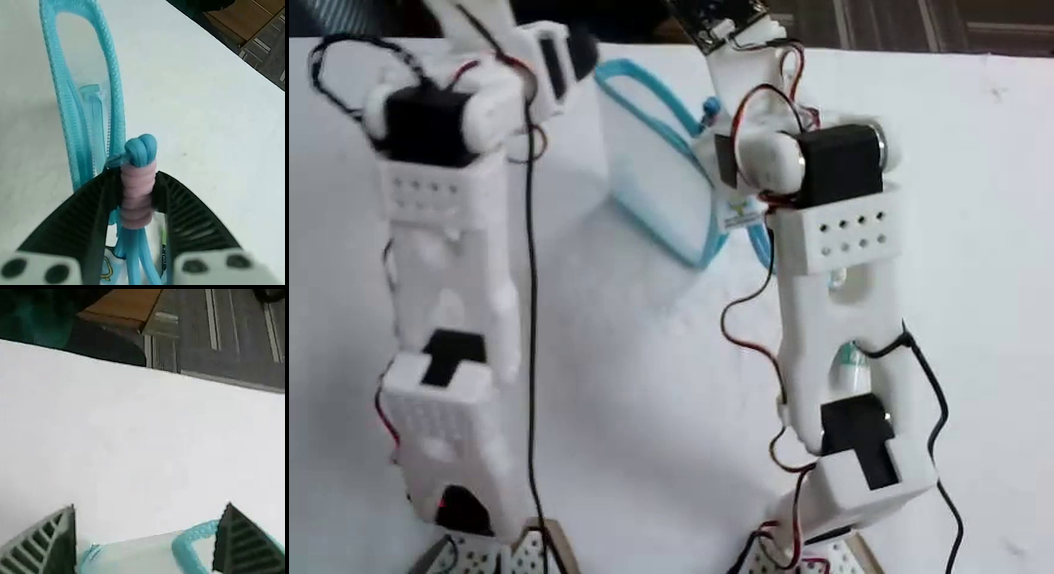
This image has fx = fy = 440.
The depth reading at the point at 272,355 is 69 in.
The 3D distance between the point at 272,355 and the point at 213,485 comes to 58 in.
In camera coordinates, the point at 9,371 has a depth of 16 in.
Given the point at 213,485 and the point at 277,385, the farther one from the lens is the point at 277,385.
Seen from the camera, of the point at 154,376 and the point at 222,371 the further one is the point at 222,371.
